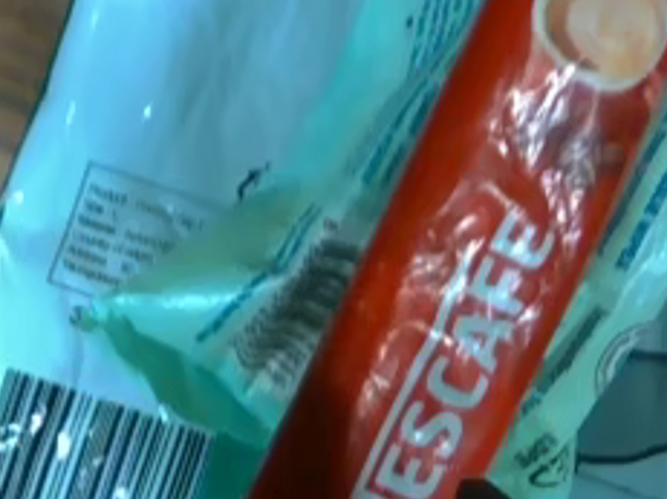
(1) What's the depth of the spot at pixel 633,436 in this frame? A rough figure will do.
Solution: The spot at pixel 633,436 is at a depth of 15 cm.
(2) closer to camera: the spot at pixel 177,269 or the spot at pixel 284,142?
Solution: When the spot at pixel 177,269 and the spot at pixel 284,142 are compared by distance to the camera, the closer is the spot at pixel 177,269.
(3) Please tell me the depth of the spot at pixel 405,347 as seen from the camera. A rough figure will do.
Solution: The spot at pixel 405,347 has a depth from the camera of 12 cm.
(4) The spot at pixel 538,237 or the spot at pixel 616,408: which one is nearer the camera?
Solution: Of the spot at pixel 538,237 and the spot at pixel 616,408, nearest the camera position is the spot at pixel 538,237.
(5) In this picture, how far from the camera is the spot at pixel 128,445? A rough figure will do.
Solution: The estimated depth of the spot at pixel 128,445 from the camera is 15 cm.
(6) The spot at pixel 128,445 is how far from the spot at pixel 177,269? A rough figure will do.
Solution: The actual distance between the spot at pixel 177,269 and the spot at pixel 128,445 is close to 4 cm.
